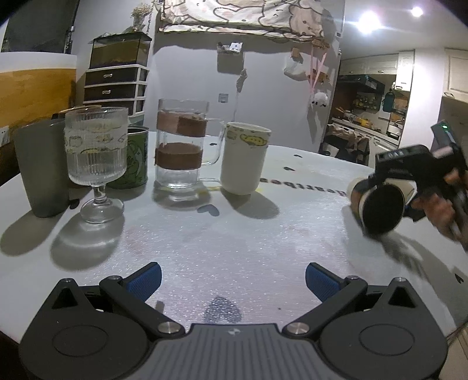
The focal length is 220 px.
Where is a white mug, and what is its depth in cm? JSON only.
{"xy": [246, 144], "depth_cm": 28.2}
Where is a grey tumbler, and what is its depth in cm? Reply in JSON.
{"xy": [52, 184], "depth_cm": 19.3}
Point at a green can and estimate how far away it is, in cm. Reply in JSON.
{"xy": [135, 176], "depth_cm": 29.9}
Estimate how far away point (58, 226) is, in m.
0.196
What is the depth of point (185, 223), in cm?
24.8
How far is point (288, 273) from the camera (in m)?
0.202
